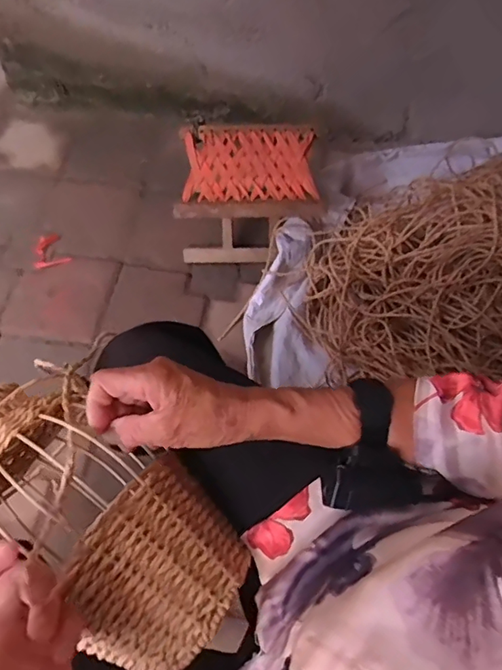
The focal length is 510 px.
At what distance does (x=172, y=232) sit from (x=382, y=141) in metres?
0.607

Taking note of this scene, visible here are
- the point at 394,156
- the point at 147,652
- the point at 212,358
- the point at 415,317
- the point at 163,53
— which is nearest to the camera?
the point at 147,652

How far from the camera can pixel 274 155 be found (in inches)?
39.86

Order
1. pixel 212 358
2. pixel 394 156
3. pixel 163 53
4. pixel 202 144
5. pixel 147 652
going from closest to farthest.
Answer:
pixel 147 652
pixel 212 358
pixel 202 144
pixel 163 53
pixel 394 156

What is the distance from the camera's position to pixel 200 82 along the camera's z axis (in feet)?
3.949

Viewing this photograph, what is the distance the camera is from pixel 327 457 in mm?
402

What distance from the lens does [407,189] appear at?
1.176 m

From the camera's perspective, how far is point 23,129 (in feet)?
4.223

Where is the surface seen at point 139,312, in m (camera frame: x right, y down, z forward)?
(-0.236, -0.048, 1.072)

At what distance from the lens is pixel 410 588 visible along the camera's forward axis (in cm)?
27.4

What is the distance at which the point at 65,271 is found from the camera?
3.579 ft

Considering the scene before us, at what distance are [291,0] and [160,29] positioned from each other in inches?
11.68

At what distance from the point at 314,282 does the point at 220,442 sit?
0.671 metres

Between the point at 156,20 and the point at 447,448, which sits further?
the point at 156,20

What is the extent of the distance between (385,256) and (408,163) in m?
0.456

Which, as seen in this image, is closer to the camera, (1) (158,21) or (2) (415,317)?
(2) (415,317)

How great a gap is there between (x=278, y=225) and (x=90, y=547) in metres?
0.851

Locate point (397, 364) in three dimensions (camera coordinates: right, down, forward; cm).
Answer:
(26.8, 5.3, 92.8)

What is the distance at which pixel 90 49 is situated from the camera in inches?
45.25

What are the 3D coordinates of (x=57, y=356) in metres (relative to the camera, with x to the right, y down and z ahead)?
(-0.385, 0.042, 1.010)

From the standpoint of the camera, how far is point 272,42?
3.531 feet

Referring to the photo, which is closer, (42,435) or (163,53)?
(42,435)

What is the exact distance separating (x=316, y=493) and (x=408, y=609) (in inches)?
5.39
